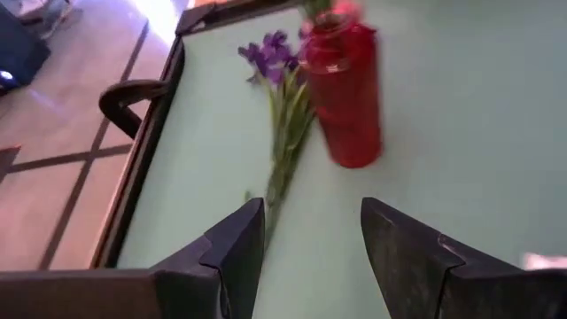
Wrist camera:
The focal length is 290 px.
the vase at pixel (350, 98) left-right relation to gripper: Right.
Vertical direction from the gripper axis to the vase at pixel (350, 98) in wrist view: Up.
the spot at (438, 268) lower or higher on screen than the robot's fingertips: Lower.
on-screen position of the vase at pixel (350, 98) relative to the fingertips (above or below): Above.
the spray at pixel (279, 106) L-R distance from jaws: Left: 1.8 cm.
